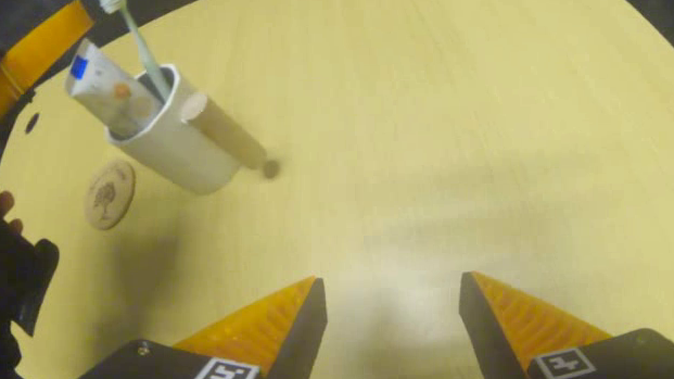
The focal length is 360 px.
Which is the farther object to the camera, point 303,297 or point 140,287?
point 140,287

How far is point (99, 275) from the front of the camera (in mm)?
298

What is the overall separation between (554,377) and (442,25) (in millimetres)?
331

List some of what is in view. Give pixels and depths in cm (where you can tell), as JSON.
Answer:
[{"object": "toothpaste", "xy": [104, 90], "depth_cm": 17.5}, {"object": "cup", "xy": [180, 140], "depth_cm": 23.0}, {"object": "coaster", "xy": [111, 193], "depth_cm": 33.7}, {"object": "toothbrush", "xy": [129, 27]}]

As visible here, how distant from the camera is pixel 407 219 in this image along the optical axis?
9.11 inches

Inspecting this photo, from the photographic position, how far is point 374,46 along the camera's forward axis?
310mm

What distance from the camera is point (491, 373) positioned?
97 mm

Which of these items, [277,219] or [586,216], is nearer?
[586,216]

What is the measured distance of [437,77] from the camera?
0.27 metres

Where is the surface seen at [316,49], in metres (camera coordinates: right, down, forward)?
(-0.023, -0.158, 0.333)

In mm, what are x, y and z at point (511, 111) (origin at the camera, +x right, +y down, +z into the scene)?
(130, -65, 238)

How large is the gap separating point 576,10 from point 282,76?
309 millimetres

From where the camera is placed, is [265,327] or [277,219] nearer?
[265,327]

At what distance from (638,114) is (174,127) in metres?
0.34

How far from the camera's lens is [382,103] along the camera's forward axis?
10.92 inches

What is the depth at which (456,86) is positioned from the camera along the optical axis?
263 millimetres

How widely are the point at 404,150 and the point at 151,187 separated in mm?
245

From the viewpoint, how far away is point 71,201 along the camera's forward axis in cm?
35.4
